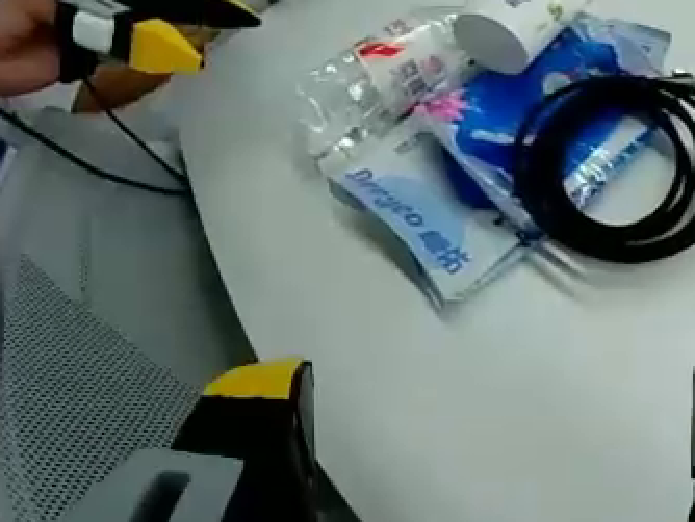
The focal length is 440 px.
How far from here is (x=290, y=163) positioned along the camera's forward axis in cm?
33.2

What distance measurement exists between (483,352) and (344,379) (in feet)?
0.243

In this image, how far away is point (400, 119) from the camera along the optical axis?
28.1 centimetres

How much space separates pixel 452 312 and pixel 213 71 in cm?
45.2

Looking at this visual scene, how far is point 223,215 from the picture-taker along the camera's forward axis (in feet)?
1.121

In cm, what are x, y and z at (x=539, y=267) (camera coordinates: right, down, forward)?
(9.2, 0.5, 20.0)

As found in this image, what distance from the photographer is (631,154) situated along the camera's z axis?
7.52 inches

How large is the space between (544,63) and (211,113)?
1.144 feet

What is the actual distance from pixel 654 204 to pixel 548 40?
4.53 inches

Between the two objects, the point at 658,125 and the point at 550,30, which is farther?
the point at 550,30

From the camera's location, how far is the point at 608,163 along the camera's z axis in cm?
19.0

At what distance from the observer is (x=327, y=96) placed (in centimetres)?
28.0

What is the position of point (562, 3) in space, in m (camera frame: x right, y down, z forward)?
(0.118, -0.149, 0.199)

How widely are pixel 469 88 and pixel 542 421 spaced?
0.643 ft

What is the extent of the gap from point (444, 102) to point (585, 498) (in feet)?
0.744

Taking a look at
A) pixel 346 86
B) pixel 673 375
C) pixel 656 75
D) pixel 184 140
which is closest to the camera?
pixel 673 375

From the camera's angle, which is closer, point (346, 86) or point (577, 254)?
point (577, 254)

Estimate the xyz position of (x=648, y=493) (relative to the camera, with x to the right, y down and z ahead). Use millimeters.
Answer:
(108, 104, 131)

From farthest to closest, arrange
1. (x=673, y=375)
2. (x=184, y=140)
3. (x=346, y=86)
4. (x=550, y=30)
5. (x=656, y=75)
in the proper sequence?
1. (x=184, y=140)
2. (x=346, y=86)
3. (x=550, y=30)
4. (x=656, y=75)
5. (x=673, y=375)

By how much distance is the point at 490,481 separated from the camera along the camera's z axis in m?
0.169

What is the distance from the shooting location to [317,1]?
47.9cm

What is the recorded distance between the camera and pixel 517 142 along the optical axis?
198 mm

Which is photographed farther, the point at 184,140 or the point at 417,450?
the point at 184,140
